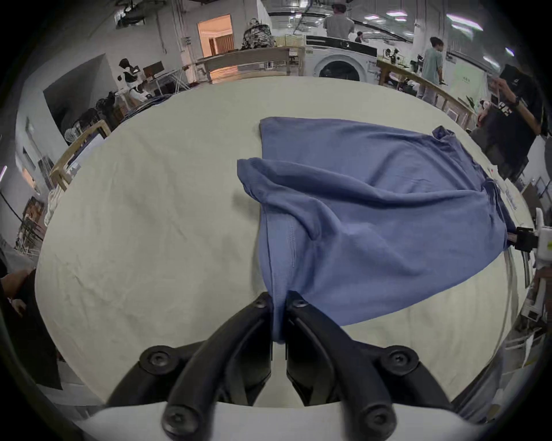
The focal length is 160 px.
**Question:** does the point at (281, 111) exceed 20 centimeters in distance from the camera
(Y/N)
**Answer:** Y.

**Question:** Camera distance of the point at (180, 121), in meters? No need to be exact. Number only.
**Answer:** 0.33

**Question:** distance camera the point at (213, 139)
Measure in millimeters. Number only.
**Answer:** 258

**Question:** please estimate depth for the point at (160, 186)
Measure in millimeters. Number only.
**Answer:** 205

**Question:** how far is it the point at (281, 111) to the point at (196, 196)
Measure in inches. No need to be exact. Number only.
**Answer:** 11

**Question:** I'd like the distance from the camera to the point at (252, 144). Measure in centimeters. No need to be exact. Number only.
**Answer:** 24

